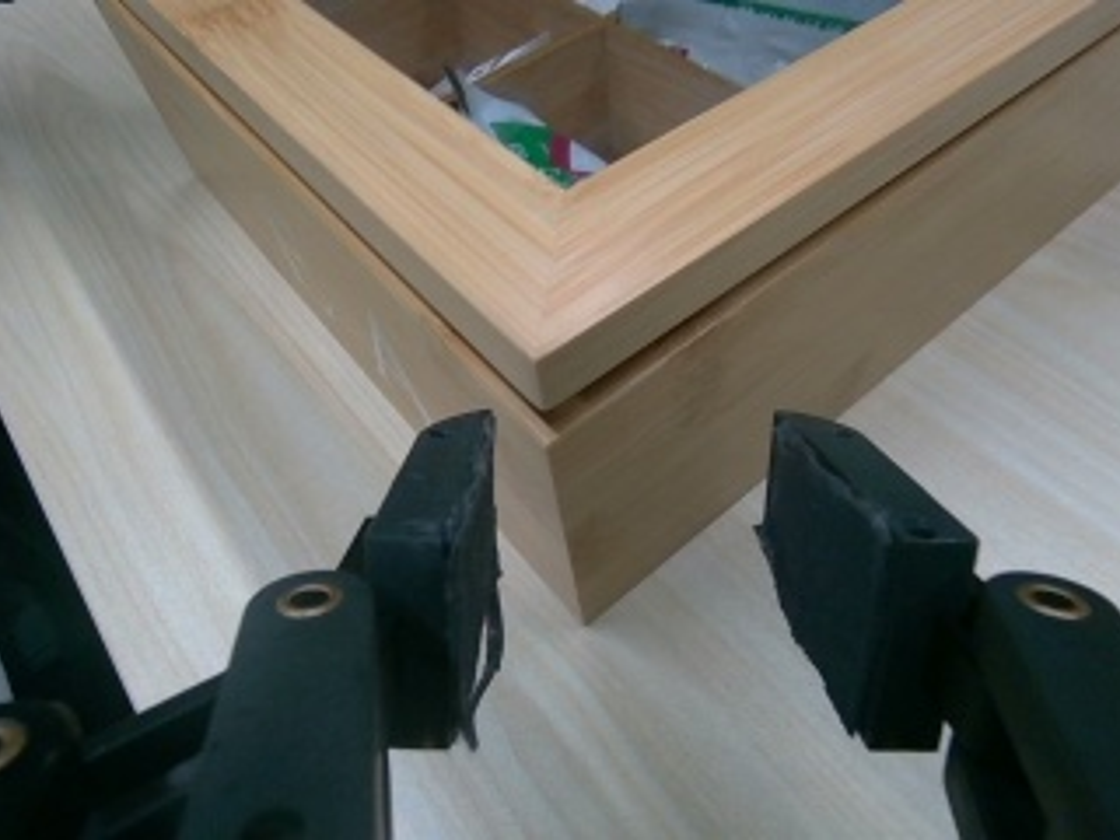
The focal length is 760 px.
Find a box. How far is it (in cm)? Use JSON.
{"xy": [694, 292], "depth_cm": 10.8}
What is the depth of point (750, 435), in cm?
16.1
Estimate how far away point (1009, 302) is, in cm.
21.2
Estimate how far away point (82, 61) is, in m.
0.342
